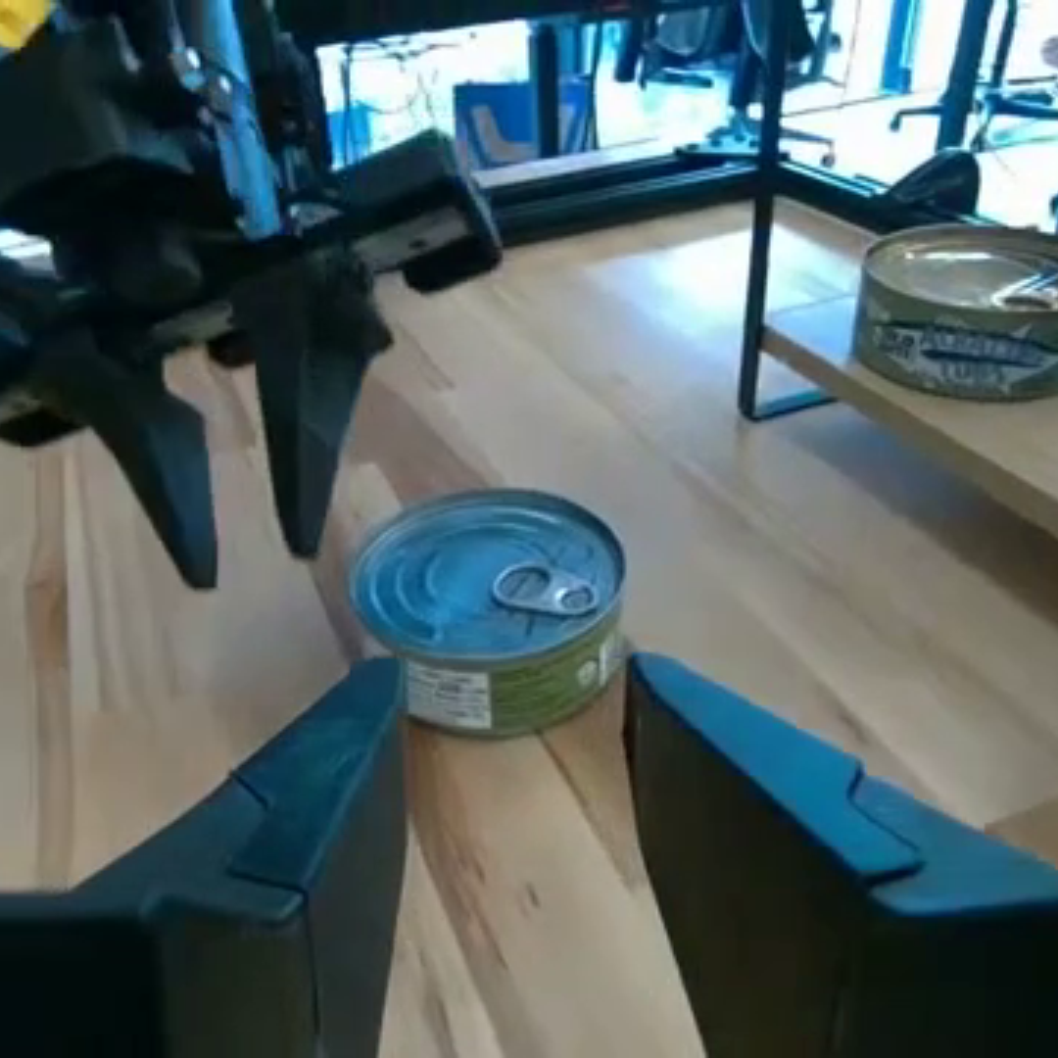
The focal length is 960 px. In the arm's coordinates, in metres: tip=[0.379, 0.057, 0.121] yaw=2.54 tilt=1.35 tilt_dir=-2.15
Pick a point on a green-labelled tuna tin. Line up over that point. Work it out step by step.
Green-labelled tuna tin: pixel (489, 571)
Going straight down, the gripper lands: below the image
Error right in the image ≈ -0.006 m
Error up in the image ≈ 0.159 m
Image right, in the arm's axes = (cos(yaw), sin(yaw)) = (cos(2.54), sin(2.54)) = (-0.824, 0.566)
Image up, in the arm's axes = (-sin(yaw), cos(yaw)) = (-0.566, -0.824)
Move = error right × image right + error up × image up = -0.006 × (-0.824, 0.566) + 0.159 × (-0.566, -0.824) = (-0.085, -0.134) m
New position = tip + move = (0.379, 0.057) + (-0.085, -0.134) = (0.294, -0.077) m
Distance to move = √((-0.085)² + (-0.134)²) = 0.159 m
Lined up before the move (within 0.02 m)? 0.159 ≥ 0.02, so no
